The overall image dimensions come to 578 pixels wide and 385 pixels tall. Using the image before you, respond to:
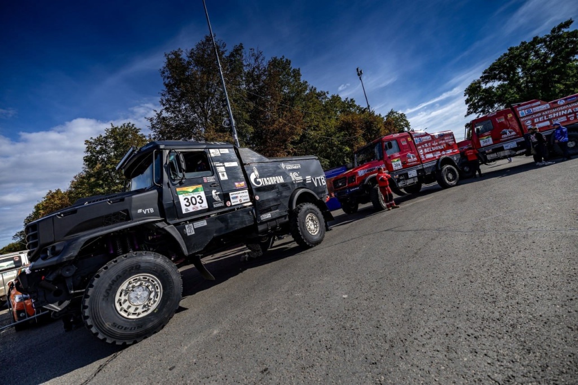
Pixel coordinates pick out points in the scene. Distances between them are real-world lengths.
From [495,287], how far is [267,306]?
2.61 m

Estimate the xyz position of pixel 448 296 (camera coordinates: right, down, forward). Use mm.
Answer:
(1650, 1072, 2662)

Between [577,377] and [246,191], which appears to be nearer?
[577,377]

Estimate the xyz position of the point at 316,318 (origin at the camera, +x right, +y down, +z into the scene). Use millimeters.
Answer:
(305, 1398, 2863)

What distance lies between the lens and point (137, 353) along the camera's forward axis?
309 centimetres

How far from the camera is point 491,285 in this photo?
2660 millimetres

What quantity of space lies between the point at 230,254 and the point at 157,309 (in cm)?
505

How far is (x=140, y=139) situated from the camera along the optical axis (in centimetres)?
2388

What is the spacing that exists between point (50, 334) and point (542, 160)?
17.1 meters

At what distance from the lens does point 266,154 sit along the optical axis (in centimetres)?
2052

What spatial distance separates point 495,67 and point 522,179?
41041mm

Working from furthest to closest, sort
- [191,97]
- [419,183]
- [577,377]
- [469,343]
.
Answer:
[191,97], [419,183], [469,343], [577,377]

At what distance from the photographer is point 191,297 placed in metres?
4.85

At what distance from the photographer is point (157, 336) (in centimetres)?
341

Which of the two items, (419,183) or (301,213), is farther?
(419,183)

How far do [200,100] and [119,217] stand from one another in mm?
19542

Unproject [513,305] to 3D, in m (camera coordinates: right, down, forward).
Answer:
(1.96, 0.98, 2.25)

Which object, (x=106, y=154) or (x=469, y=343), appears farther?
(x=106, y=154)

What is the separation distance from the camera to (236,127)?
71.1 feet

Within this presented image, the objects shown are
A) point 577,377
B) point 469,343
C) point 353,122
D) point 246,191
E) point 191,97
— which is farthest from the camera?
point 353,122

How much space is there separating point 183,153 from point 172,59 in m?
19.5

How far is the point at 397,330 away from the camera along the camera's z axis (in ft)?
7.55

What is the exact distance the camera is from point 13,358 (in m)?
4.27
